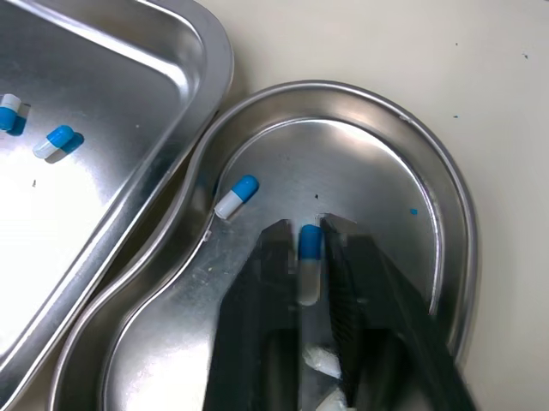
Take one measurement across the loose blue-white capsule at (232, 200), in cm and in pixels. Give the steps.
Physical size ~ 2.2 cm
Endpoints: (217, 216), (255, 178)
Size in pixels = sqrt((255 - 217)**2 + (216 - 178)**2) = 54 px
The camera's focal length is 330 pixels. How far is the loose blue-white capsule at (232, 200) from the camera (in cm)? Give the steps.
Distance = focal length * physical size / size in pixels = 330 * 2.2 / 54 = 13.4 cm
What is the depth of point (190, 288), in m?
0.13
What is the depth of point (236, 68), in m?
0.17
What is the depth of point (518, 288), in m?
0.12
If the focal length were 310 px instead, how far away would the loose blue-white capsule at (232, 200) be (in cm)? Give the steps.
Distance = focal length * physical size / size in pixels = 310 * 2.2 / 54 = 12.6 cm
